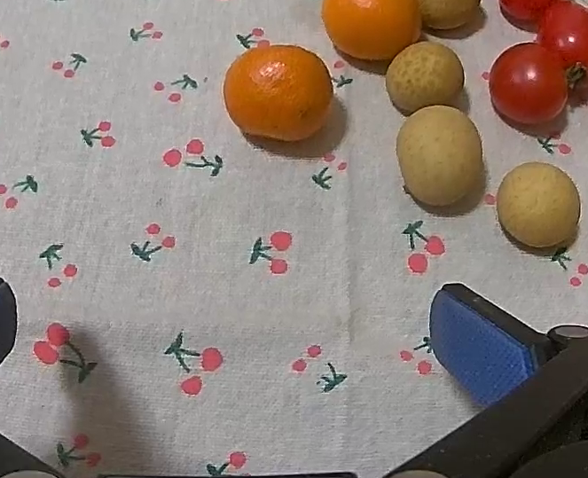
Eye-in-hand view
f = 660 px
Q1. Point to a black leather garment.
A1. No black leather garment in view, so I can't say.

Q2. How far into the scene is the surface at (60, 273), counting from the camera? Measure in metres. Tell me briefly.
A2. The scene depth at the surface at (60, 273) is 0.191 m.

